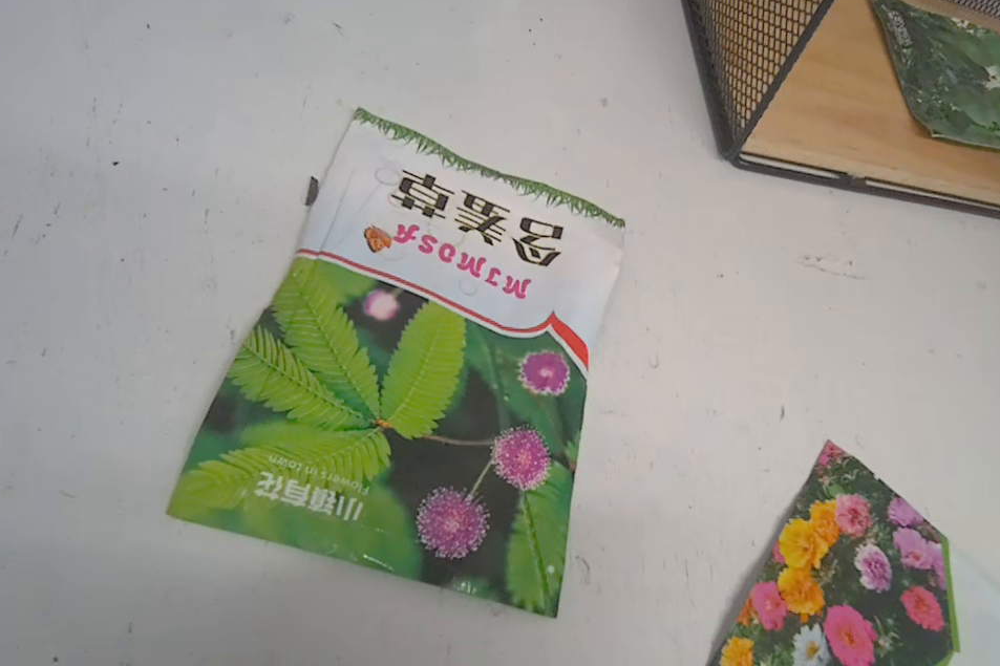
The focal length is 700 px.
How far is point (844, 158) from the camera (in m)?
0.338
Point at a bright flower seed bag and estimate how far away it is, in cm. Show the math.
Pixel: (390, 428)
Edges: (263, 312), (586, 397)
Apparent size = √((586 − 263)² + (397 − 312)²) = 334 px
Real size ≈ 10.5 cm
Depth = focal length × real size ÷ apparent size = 700 × 10.5 ÷ 334 = 22.0 cm
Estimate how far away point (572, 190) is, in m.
0.280
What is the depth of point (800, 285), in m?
0.303
